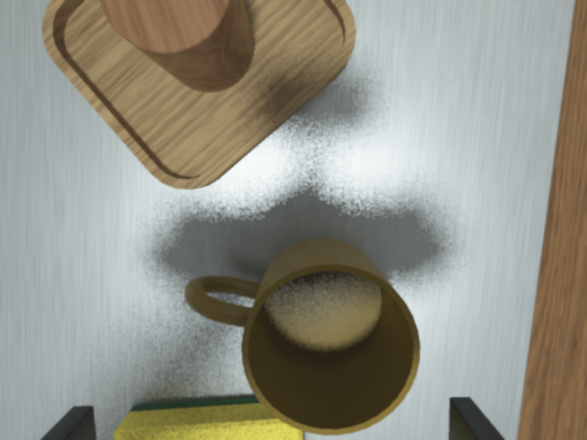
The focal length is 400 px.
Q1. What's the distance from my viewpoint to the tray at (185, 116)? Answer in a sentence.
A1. The tray at (185, 116) lies at roughly 0.238 m from the camera.

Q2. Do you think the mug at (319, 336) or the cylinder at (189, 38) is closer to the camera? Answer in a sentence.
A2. Of the mug at (319, 336) and the cylinder at (189, 38), the camera is closer to the cylinder.

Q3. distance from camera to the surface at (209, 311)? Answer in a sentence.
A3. The distance from the camera to the surface at (209, 311) is 0.185 m.

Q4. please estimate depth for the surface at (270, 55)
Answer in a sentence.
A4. Measured from the camera, the surface at (270, 55) is 0.233 m away.

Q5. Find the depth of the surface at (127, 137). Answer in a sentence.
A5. Relative to the camera, the surface at (127, 137) sits at a depth of 0.229 m.

